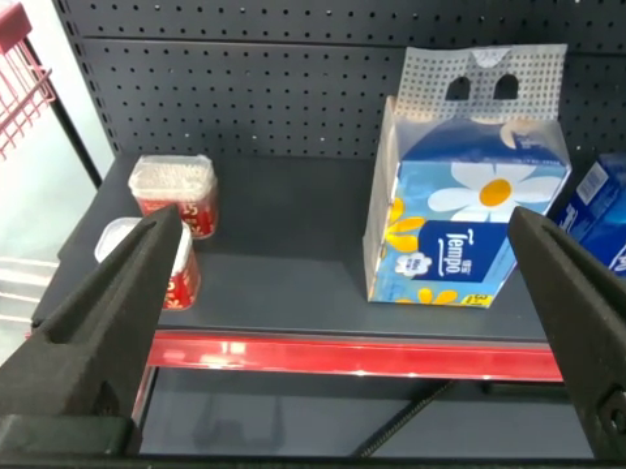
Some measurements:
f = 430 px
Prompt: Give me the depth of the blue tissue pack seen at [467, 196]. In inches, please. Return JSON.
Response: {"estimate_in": 14}

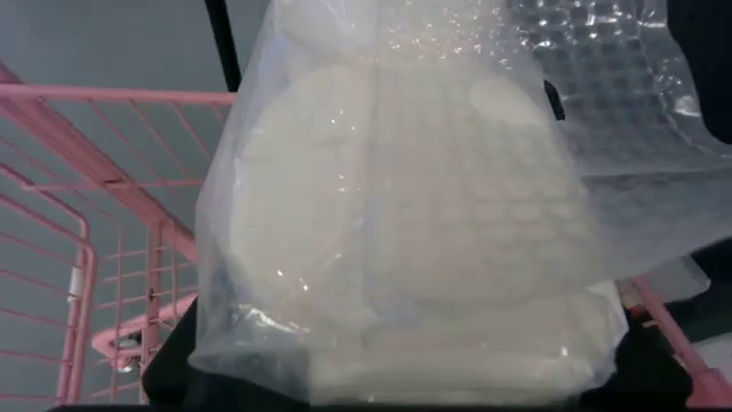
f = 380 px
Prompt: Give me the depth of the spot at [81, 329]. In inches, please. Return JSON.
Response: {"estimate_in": 13}

